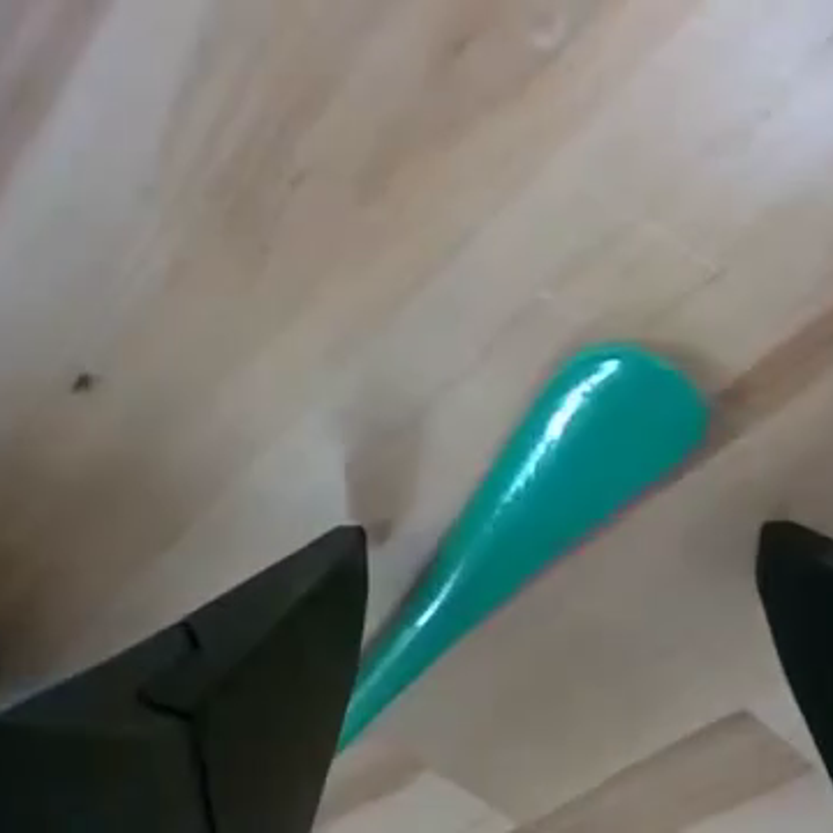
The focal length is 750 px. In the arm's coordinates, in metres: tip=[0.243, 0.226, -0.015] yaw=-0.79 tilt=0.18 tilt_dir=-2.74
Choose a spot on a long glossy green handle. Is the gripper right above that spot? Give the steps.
Long glossy green handle: at (609, 431)
Where the gripper would land: (568, 554)
Gap right in the image ≈ 0.003 m
Gap up in the image ≈ 0.023 m
Image right, in the arm's axes = (cos(yaw), sin(yaw)) = (cos(-0.79), sin(-0.79)) = (0.704, -0.710)
Image up, in the arm's axes = (-sin(yaw), cos(yaw)) = (0.710, 0.704)
Move = gap right × image right + gap up × image up = 0.003 × (0.704, -0.710) + 0.023 × (0.710, 0.704) = (0.018, 0.014) m
Goal = tip + move = (0.243, 0.226) + (0.018, 0.014) = (0.261, 0.240) m
Distance to move = √(0.018² + 0.014²) = 0.023 m
Lined up (within 0.02 m)? 0.023 ≥ 0.02, so no
